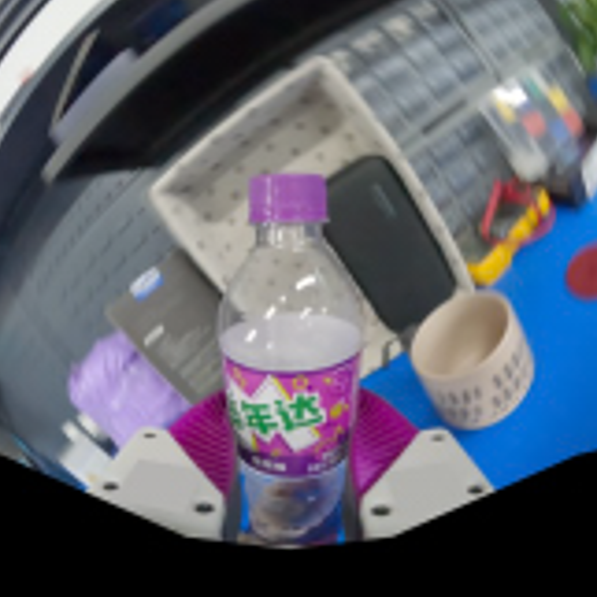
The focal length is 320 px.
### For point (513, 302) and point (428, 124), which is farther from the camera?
Point (428, 124).

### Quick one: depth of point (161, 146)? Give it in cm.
51.8 cm.

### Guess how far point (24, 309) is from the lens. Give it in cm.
65.5 cm.

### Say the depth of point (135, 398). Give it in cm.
44.0 cm.

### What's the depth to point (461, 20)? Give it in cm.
31.1 cm.

